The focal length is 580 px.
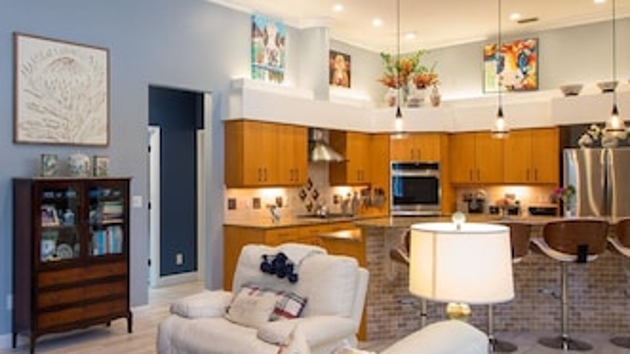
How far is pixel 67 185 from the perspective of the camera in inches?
182

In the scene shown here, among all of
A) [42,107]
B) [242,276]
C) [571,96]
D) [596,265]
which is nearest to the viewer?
[242,276]

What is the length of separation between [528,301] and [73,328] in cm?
405

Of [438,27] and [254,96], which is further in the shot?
[438,27]

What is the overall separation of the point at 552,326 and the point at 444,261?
3.90 metres

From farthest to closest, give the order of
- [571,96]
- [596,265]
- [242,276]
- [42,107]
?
[571,96] → [596,265] → [42,107] → [242,276]

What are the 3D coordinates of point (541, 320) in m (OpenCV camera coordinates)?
(2.00, 1.31, 5.72)

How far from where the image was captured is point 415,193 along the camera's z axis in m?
8.73

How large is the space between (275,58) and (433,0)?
1939 millimetres

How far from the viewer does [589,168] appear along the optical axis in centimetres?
748

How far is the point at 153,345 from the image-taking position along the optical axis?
188 inches

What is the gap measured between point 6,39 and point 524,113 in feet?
20.8

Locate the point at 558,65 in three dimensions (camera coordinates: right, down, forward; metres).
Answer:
(3.15, -1.47, 8.49)

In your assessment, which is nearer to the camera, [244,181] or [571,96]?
[244,181]

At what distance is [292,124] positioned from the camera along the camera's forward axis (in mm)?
7244

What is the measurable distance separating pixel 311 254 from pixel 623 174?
189 inches

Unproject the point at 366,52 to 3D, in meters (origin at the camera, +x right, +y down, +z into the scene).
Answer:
(0.72, -1.90, 9.23)

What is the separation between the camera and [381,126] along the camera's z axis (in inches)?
342

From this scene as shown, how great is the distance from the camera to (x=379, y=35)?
8748 mm

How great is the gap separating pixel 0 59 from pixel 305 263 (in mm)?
2990

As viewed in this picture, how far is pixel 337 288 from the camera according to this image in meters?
3.66

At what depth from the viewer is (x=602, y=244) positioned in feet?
17.3
